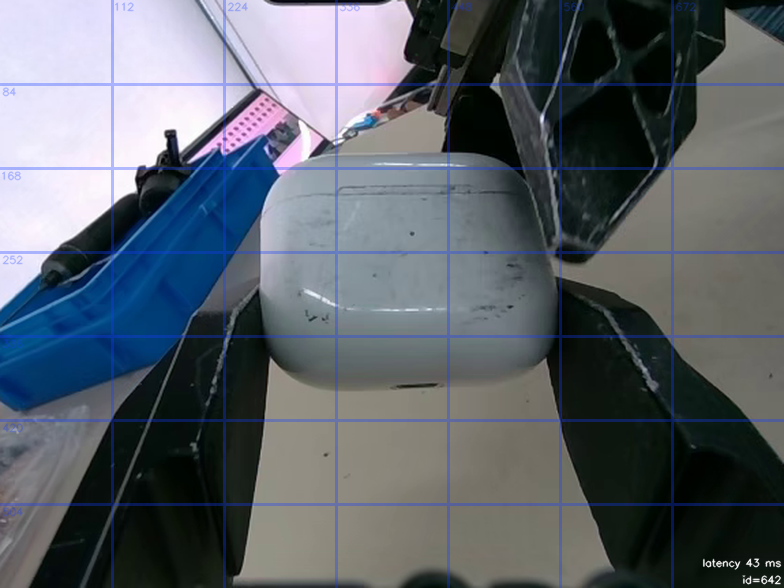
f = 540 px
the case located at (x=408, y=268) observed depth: 8.5 cm
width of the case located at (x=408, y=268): 4.8 cm
